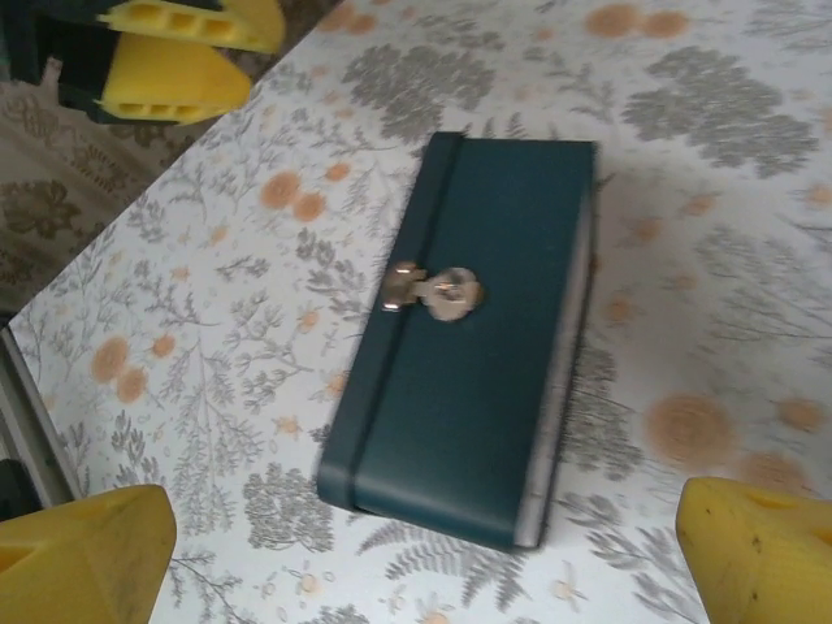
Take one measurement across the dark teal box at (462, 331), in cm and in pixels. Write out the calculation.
True span ≈ 16.1 cm
Edges: (425, 526), (500, 141)
Span in pixels = √((500 − 425)² + (526 − 141)²) = 392 px
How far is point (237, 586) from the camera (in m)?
0.309
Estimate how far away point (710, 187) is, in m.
0.318
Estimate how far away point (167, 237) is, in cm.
46.7
